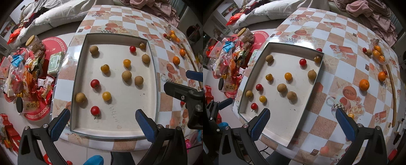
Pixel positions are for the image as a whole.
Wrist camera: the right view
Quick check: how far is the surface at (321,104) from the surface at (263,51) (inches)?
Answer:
10.4 inches
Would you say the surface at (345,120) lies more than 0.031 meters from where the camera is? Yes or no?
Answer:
yes
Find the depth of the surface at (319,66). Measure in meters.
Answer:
0.232 meters
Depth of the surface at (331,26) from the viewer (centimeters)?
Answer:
26.7 centimeters
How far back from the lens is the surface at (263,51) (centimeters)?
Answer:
23.8 centimeters
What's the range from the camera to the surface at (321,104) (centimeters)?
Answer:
21.2 centimeters
